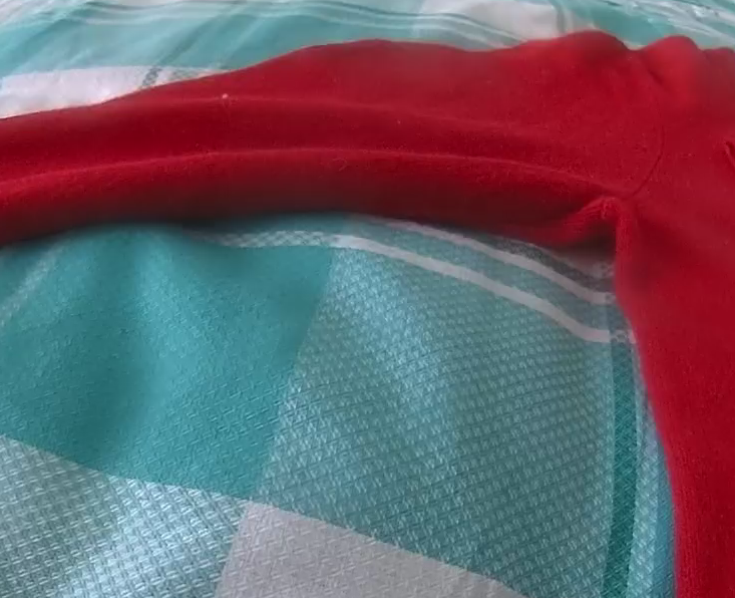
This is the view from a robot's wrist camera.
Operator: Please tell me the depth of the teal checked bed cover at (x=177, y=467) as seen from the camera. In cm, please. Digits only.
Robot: 10.1
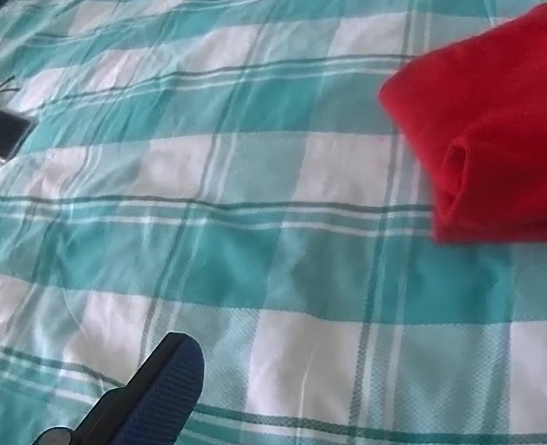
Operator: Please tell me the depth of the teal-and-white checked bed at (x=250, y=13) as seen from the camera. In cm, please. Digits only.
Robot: 55.8
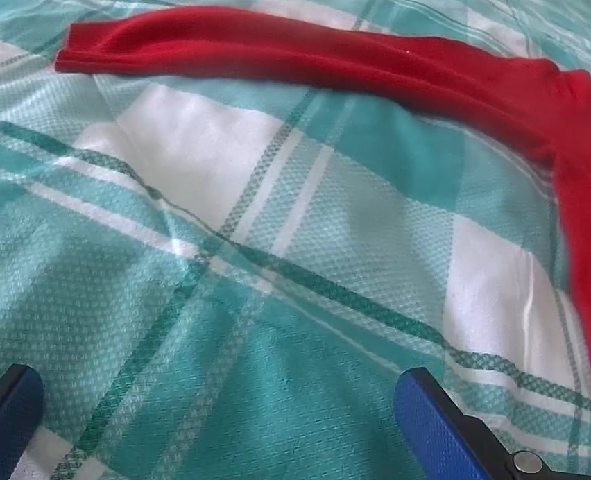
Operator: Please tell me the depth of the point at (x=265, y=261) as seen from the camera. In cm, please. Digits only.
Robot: 15.5
